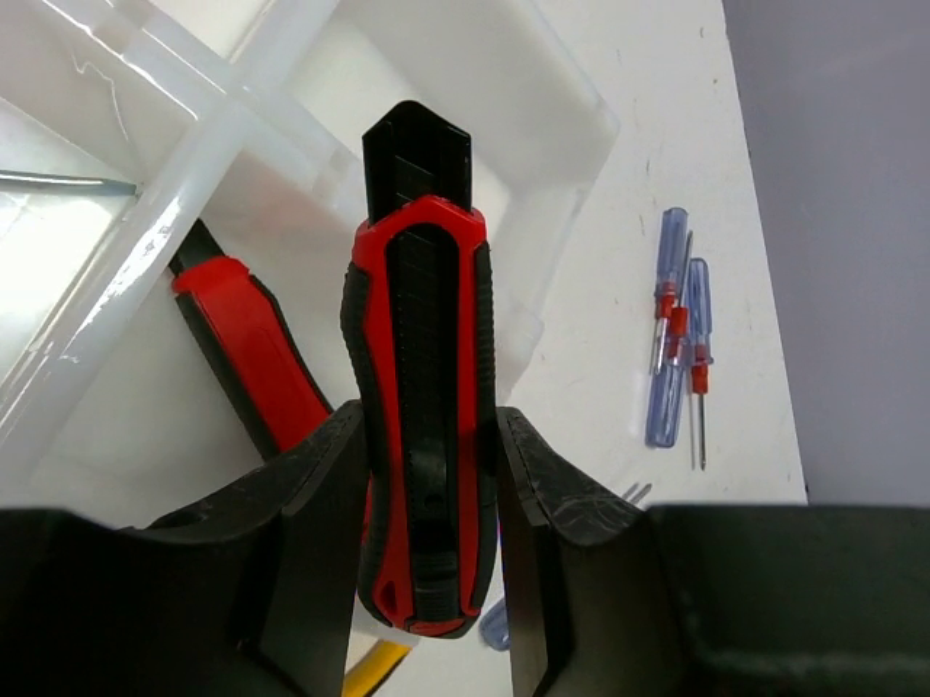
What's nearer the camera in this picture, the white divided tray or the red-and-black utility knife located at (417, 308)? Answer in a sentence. Looking at the white divided tray and the red-and-black utility knife located at (417, 308), what sits nearer the lens is the red-and-black utility knife.
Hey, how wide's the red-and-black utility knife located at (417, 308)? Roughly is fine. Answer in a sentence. Width-wise, the red-and-black utility knife located at (417, 308) comes in at 0.03 m.
